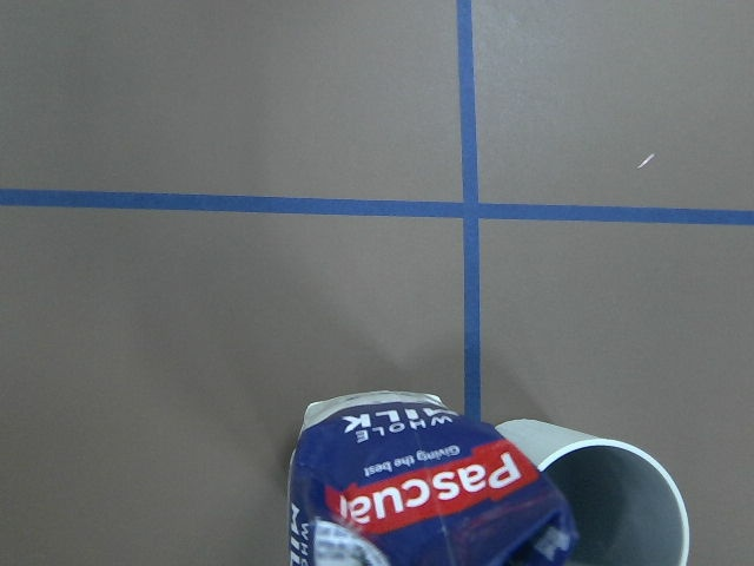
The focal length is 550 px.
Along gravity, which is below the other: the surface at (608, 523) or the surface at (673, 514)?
the surface at (608, 523)
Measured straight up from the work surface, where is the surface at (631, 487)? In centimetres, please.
6.5 cm
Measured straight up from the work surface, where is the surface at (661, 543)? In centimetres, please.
8.3 cm
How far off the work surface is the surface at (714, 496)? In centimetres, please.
0.0 cm
